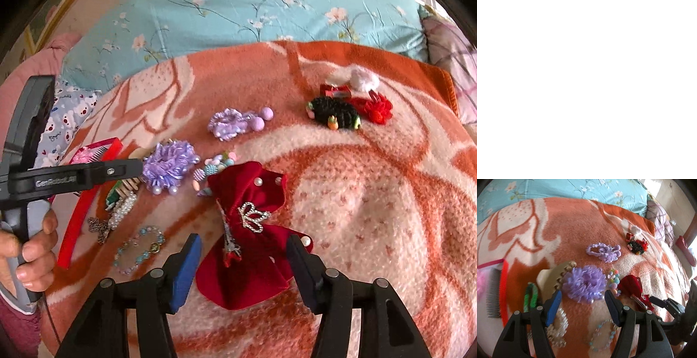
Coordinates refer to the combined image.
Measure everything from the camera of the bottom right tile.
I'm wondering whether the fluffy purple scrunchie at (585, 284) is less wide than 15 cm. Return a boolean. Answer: true
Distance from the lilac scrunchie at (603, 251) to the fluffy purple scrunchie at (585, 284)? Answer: 10.5 cm
